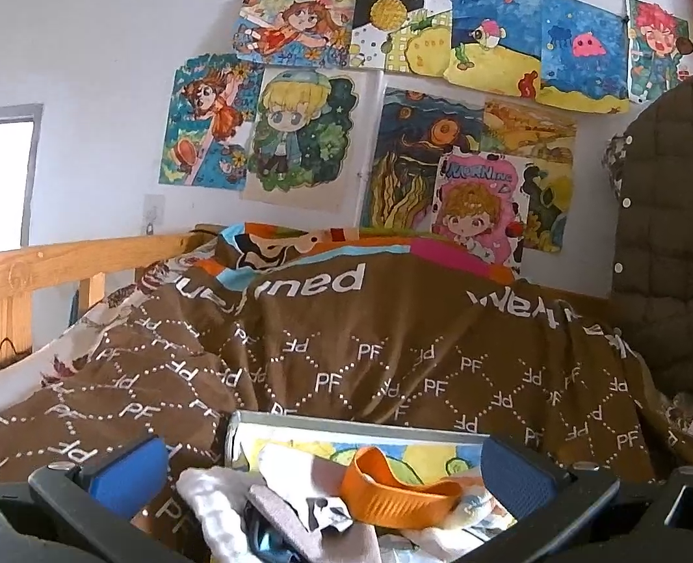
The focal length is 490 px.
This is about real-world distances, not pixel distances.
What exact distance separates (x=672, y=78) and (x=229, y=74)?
1.270m

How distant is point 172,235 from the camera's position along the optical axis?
3.266 feet

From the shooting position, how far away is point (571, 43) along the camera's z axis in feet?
3.681

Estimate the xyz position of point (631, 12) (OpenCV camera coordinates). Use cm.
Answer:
(84.5, -81.3, 109.5)

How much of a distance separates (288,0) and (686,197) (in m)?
1.083

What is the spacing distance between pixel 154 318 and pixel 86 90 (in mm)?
1013

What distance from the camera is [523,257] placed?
118.7cm

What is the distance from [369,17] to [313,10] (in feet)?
0.496

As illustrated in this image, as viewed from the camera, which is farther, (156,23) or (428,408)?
(156,23)

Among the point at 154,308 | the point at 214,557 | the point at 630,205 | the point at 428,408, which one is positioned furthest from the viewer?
the point at 630,205

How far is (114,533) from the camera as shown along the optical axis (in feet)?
0.214

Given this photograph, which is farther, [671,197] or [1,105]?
[1,105]

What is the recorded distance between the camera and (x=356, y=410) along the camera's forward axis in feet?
1.950

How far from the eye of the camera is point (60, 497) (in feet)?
0.240

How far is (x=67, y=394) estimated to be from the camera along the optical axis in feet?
1.383

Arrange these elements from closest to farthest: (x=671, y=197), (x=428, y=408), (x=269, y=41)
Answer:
(x=428, y=408), (x=671, y=197), (x=269, y=41)

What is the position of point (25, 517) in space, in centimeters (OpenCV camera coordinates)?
(-6.4, 4.6, 7.3)

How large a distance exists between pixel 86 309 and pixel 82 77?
964 mm

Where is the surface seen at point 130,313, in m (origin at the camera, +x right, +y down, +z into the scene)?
(-0.307, 0.042, 0.647)

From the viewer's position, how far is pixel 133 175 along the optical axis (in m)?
1.257

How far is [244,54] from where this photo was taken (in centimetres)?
118.5

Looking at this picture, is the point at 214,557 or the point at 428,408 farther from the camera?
the point at 428,408

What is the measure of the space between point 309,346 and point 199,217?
0.729 metres
